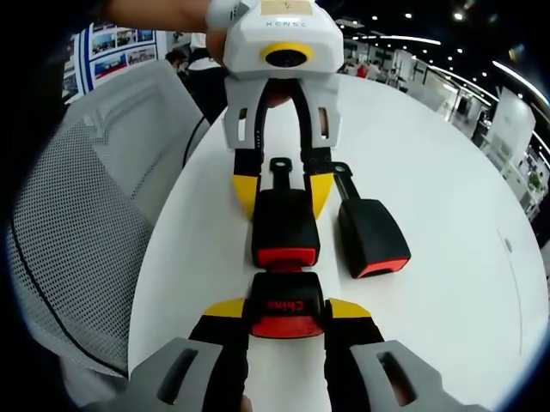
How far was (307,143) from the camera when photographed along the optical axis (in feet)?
0.492

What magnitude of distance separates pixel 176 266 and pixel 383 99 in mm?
920

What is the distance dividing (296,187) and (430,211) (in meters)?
0.196

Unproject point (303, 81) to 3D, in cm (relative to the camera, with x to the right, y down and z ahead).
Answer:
(1.9, -10.6, 11.8)

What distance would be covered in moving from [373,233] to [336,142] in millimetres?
85

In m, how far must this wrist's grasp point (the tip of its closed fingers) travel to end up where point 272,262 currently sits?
0.029

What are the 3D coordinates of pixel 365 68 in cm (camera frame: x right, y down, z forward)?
(233.5, -398.3, 340.4)

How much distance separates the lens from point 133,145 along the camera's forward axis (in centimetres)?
20.8

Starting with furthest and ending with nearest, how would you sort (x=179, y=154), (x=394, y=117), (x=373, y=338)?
(x=394, y=117) → (x=179, y=154) → (x=373, y=338)

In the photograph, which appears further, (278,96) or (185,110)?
(185,110)

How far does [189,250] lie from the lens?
0.522 ft

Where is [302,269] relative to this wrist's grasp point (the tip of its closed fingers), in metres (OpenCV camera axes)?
(0.015, -0.014, 0.023)

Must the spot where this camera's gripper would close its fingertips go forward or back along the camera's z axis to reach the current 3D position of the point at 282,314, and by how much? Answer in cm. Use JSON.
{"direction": "back", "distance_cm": 2.6}

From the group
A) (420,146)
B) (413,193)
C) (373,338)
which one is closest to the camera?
(373,338)

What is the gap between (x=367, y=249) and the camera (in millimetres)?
127

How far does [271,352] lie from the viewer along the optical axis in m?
0.106

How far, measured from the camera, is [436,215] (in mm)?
189

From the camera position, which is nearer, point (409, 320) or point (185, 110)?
point (409, 320)

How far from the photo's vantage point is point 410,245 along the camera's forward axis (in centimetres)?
16.2

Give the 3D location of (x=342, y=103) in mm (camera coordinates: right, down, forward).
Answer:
(187, -332, 457)

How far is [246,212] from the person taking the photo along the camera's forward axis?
6.80 inches

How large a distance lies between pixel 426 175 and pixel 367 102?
1.381 ft

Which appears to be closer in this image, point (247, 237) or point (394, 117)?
point (247, 237)

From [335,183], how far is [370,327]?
17.8 cm

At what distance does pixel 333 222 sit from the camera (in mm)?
180

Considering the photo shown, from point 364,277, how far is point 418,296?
67 mm

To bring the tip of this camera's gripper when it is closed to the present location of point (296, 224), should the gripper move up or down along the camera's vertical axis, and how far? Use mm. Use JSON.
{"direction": "up", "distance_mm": 53}
